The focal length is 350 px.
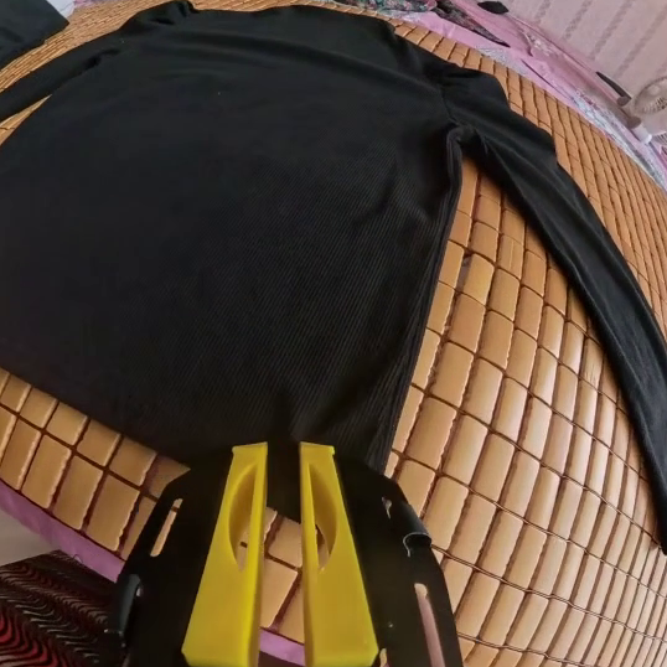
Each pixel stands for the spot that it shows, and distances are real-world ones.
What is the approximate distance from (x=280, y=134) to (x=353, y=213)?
0.093 meters

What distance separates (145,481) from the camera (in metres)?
0.138

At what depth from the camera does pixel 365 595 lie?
57mm

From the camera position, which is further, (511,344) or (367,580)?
(511,344)

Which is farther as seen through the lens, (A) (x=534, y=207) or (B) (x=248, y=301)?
(A) (x=534, y=207)

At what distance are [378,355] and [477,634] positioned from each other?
0.169 m

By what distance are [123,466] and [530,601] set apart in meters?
0.248

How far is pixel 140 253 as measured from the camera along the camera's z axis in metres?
0.185

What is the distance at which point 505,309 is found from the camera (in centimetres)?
22.4

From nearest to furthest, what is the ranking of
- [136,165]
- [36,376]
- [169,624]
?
[169,624], [36,376], [136,165]

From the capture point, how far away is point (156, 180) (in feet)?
0.690

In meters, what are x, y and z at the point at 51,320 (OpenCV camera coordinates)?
(-0.156, -0.019, 0.158)

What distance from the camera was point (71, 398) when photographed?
0.473ft

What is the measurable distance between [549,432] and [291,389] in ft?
0.550

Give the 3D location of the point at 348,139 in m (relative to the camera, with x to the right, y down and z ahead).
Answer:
(0.016, -0.154, 0.263)

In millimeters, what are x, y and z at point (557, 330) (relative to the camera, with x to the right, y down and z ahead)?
(161, -13, 231)

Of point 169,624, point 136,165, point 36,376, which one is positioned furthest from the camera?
point 136,165

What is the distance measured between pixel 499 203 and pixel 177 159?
243 mm

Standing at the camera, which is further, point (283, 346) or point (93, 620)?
point (93, 620)

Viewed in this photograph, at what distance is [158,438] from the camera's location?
5.73 inches

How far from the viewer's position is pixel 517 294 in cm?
23.3

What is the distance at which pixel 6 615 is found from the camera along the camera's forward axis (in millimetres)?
155

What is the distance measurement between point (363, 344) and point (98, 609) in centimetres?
43.9
